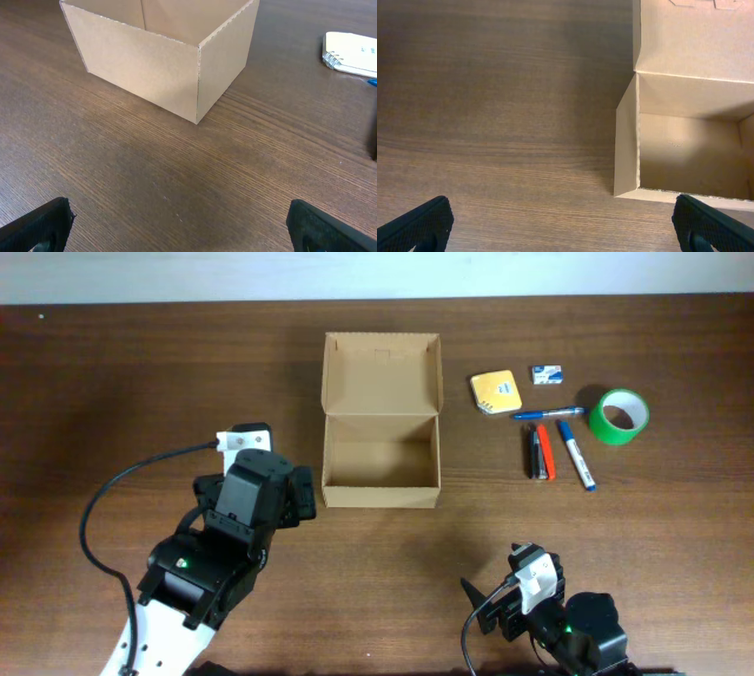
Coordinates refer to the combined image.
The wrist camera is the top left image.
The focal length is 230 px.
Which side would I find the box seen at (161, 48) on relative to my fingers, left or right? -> left
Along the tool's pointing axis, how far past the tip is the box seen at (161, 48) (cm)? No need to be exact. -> 15 cm
